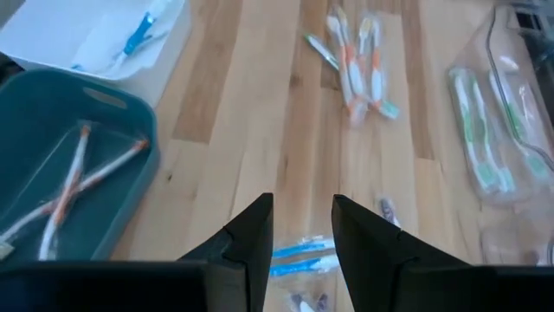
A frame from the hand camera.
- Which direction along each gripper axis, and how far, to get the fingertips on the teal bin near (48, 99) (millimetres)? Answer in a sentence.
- To land the fingertips on the teal bin near (48, 99), translate the gripper 244mm left, 11mm up and 192mm forward.
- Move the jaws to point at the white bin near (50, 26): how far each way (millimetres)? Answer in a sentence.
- Centering the claw on the white bin near (50, 26) means moving it 269mm left and 84mm up.
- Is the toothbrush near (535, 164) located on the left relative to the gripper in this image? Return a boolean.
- False
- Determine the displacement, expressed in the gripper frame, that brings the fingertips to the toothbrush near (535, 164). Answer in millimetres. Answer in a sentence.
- Using the gripper's own axes, the move from the fingertips to the toothbrush near (535, 164) is 348mm right, 89mm down and 263mm forward.
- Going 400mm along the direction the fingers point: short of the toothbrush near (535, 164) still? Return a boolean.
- False
